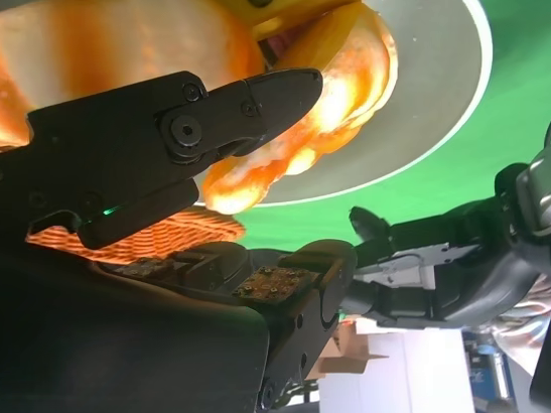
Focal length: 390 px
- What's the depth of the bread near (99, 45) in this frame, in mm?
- Looks like 117 millimetres.
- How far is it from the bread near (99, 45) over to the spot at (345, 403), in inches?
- Around 111.5 inches, point to point.
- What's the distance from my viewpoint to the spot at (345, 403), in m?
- Roughly 2.549 metres.
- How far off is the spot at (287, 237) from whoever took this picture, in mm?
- Around 665 millimetres.
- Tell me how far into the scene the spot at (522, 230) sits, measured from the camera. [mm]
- It's 218 millimetres away.
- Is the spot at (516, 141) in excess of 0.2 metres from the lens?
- Yes.
